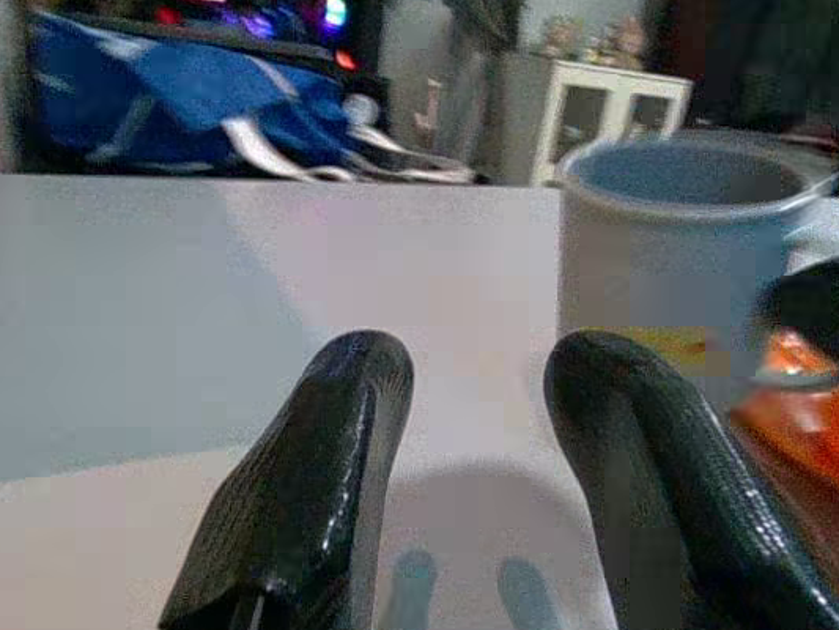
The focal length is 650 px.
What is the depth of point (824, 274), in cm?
19.0
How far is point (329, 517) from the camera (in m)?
0.060
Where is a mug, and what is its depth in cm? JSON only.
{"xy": [682, 226], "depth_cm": 19.1}
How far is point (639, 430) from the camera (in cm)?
7.2
